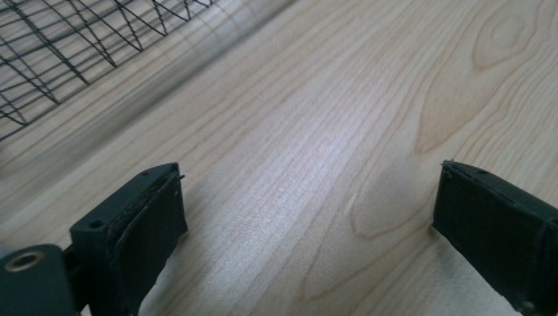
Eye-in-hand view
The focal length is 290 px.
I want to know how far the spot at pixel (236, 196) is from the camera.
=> 10.3 cm
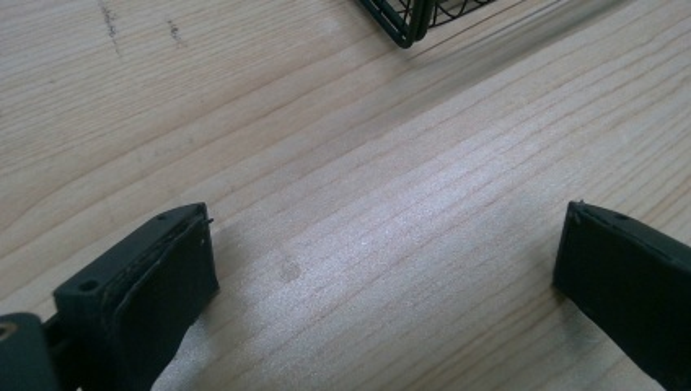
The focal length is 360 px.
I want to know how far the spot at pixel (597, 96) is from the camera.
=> 11.8 cm
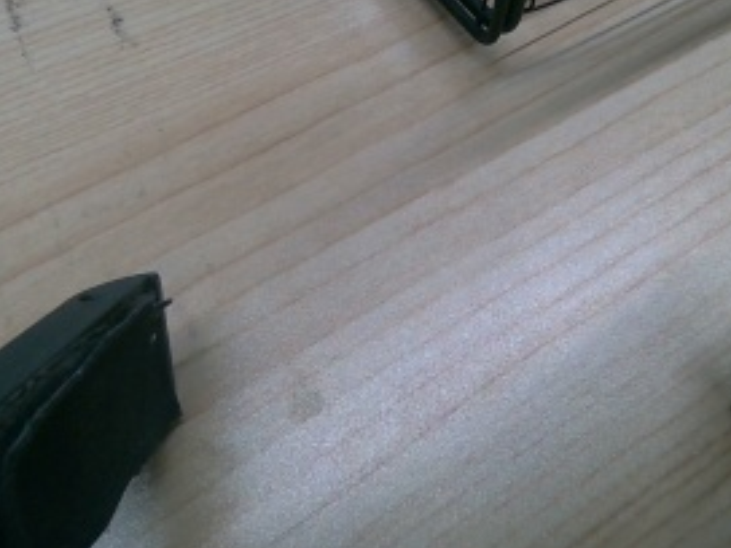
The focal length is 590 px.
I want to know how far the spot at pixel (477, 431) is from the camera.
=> 9.4 cm
